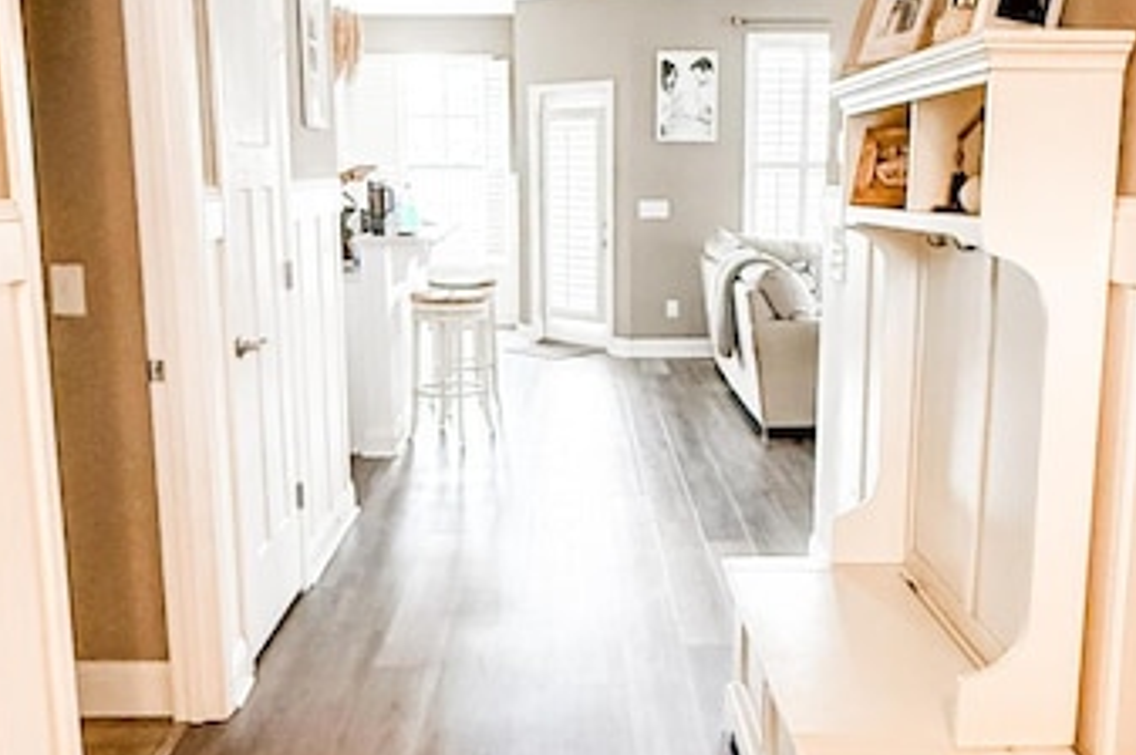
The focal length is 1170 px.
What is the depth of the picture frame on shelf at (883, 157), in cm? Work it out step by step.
Endpoints: (888, 109), (882, 209)
Actual size: about 22.0 cm
Size in pixels = sqrt((888 - 882)^2 + (209 - 109)^2) = 100 px
Depth = focal length * actual size / size in pixels = 1170 * 22.0 / 100 = 257.4 cm
